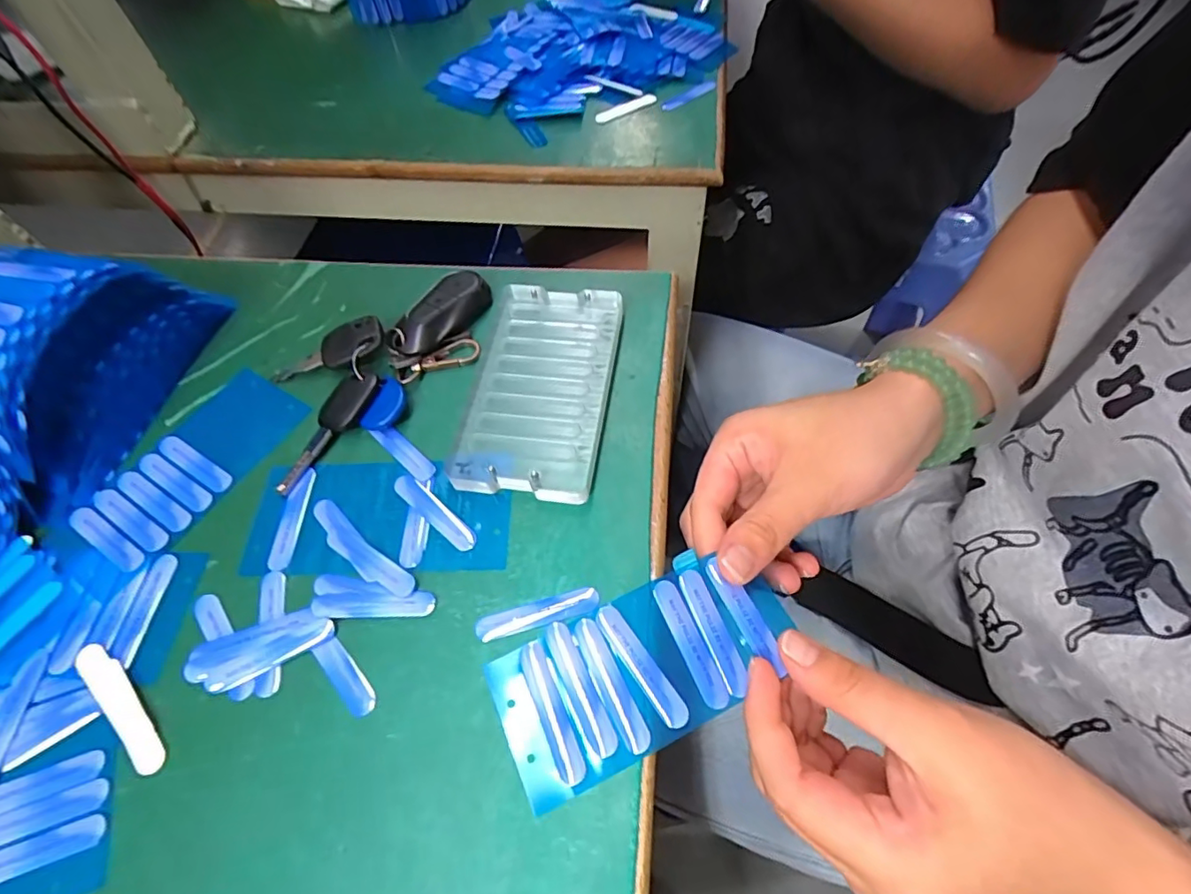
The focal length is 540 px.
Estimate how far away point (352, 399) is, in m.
0.275
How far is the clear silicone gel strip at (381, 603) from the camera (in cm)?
22.7
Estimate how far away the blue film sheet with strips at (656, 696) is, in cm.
21.2
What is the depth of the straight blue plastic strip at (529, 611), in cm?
22.5
